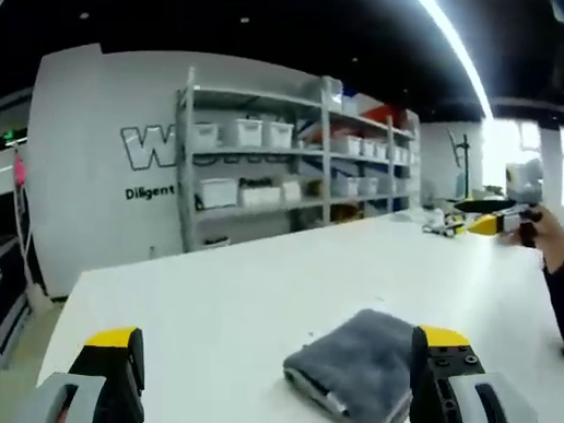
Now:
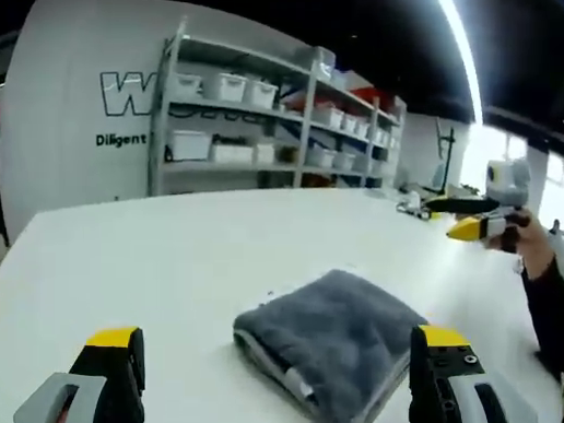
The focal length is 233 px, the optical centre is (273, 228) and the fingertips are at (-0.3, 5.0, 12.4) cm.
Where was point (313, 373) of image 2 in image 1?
[347, 394]
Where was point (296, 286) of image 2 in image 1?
[332, 327]
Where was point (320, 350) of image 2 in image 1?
[352, 376]
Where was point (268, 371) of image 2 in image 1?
[312, 396]
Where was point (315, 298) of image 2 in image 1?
[347, 337]
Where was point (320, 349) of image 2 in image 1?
[352, 375]
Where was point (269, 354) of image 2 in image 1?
[312, 384]
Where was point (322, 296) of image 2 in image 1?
[354, 334]
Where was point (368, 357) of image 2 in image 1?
[390, 378]
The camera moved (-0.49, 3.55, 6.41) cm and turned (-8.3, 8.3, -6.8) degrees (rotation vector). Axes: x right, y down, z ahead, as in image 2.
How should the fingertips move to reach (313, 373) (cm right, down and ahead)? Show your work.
Same point in image 1: (347, 394)
Lens distortion: too large to triangulate
Depth by eye ≈ 16.2 cm
Right of the camera ≈ 3.3 cm
Down from the camera ≈ 11.9 cm
Offset = (right, down, depth) - fingertips = (3.3, 11.9, 16.2) - (-0.3, 5.0, 12.4) = (3.6, 6.9, 3.8) cm
Between the fingers? no
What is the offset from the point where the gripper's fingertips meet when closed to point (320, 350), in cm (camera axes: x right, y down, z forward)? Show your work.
Same point in image 1: (352, 376)
Lens distortion: too large to triangulate
Depth by eye ≈ 18.4 cm
Right of the camera ≈ 4.2 cm
Down from the camera ≈ 10.8 cm
Offset = (right, down, depth) - fingertips = (4.2, 10.8, 18.4) - (-0.3, 5.0, 12.4) = (4.5, 5.8, 6.0) cm
Between the fingers? no
